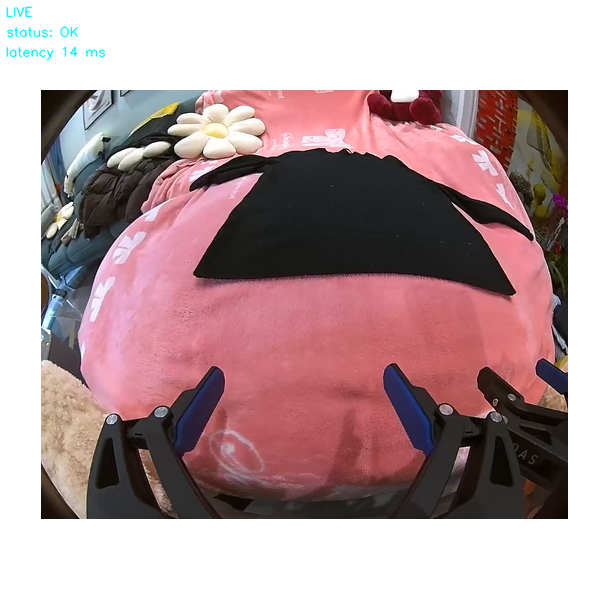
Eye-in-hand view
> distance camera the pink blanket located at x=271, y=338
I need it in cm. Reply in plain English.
Roughly 16.6 centimeters.
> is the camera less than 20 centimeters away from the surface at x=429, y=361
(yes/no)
yes
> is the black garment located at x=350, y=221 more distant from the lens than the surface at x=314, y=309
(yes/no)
yes
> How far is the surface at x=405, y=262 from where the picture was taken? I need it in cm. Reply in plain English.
The depth is 19.7 centimeters.
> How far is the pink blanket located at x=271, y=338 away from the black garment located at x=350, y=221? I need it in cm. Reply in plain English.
16.7 centimeters or so.
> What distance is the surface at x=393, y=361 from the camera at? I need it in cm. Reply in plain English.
14.8 centimeters from the camera.
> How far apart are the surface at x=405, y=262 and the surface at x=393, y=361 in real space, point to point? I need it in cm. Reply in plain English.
About 11.2 centimeters.
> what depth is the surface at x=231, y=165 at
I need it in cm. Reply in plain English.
I'd estimate 40.0 centimeters.
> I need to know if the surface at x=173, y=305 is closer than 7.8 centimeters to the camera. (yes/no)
no
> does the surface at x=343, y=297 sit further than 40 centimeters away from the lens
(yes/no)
no
